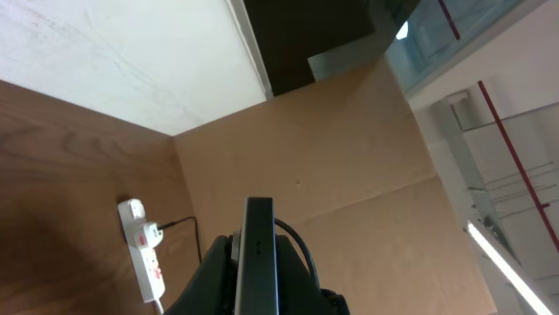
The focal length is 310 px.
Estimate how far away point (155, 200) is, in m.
0.815
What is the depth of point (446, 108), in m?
2.953
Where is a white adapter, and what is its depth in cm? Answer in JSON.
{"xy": [142, 233], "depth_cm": 61.6}
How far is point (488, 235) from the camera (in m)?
2.743
